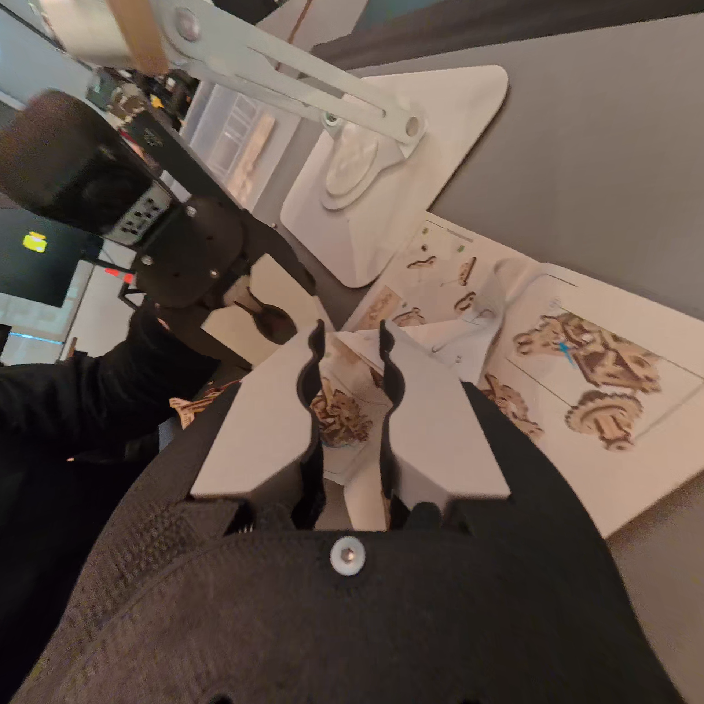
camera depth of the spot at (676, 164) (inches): 4.6
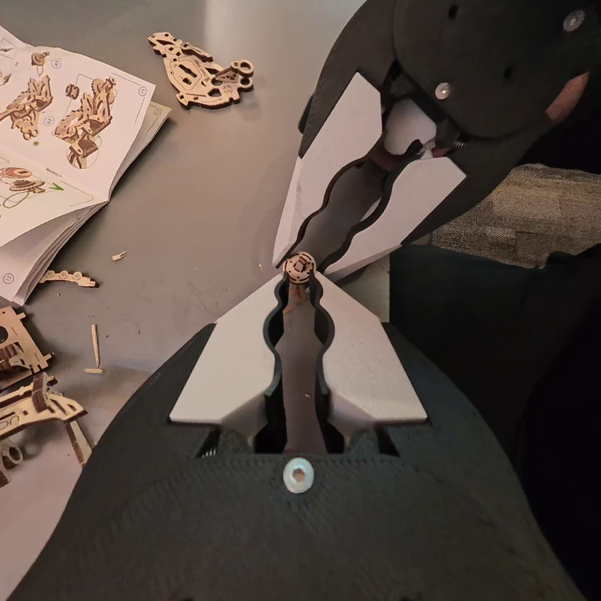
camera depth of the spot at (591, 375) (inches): 6.6
